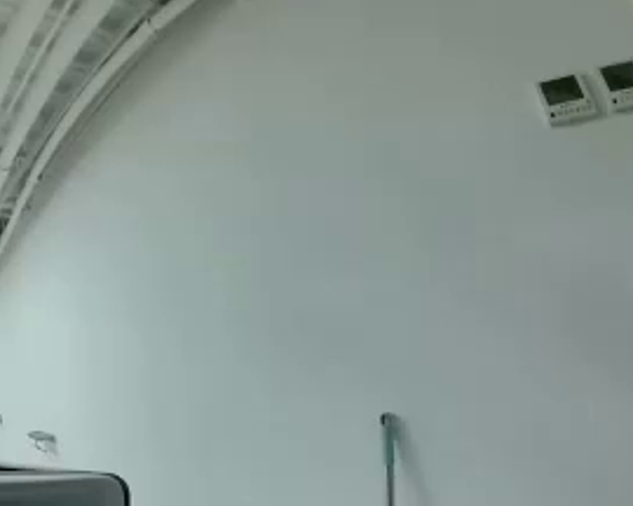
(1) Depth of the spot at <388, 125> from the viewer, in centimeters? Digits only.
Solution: 78.2
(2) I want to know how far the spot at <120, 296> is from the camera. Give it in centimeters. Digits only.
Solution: 122.5
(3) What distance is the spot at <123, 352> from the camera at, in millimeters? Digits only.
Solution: 1180
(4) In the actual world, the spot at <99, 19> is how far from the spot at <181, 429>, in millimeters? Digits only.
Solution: 1427
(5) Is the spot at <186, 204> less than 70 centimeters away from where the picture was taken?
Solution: No.
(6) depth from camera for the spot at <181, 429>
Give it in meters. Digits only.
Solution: 0.973
